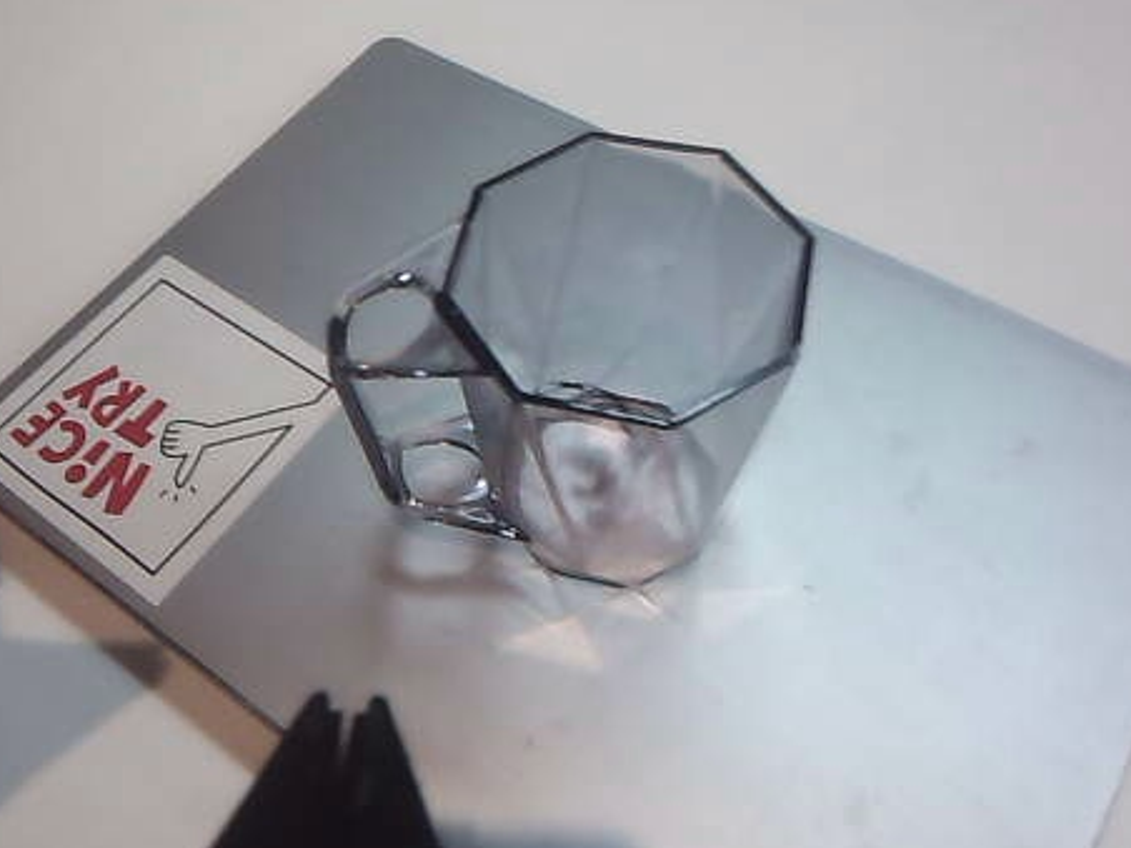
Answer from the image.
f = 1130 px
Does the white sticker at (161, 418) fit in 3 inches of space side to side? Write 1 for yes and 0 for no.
0
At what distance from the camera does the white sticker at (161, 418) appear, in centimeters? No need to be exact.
roughly 35 centimeters
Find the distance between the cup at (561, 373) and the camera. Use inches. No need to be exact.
roughly 14 inches
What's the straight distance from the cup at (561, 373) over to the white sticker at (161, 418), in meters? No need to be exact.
roughly 0.13 meters
